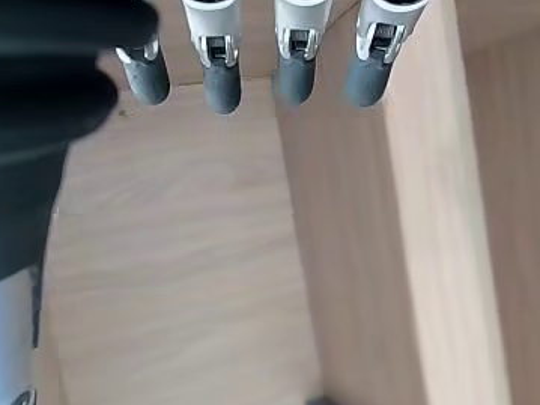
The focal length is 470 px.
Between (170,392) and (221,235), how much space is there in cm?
23.4

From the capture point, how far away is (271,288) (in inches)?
28.49

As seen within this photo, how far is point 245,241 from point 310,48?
0.535 meters

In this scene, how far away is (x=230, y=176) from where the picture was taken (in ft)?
2.277

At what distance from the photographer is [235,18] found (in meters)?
0.143

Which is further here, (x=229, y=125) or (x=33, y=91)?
(x=229, y=125)

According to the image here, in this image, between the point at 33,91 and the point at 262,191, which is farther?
the point at 262,191

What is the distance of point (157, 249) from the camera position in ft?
2.133

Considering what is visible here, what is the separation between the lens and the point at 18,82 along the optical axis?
1.99 inches

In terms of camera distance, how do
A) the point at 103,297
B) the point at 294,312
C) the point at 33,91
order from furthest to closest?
the point at 294,312, the point at 103,297, the point at 33,91

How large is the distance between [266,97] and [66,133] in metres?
0.669

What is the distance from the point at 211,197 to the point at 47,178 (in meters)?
0.621

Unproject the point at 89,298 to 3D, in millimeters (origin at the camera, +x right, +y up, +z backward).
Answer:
(-244, -130, -612)

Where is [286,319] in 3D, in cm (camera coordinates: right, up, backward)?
(2.3, -18.0, -73.4)

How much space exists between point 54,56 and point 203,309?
653 millimetres

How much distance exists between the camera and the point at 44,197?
0.212 ft

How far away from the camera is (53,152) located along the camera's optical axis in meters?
0.062

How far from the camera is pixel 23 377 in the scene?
7.6 cm

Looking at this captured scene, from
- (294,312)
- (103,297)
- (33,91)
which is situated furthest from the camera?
(294,312)

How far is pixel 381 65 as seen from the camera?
16.4 centimetres

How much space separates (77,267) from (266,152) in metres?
0.318

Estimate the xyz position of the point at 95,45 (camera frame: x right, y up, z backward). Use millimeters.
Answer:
(-23, 20, -59)

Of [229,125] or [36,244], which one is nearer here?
[36,244]
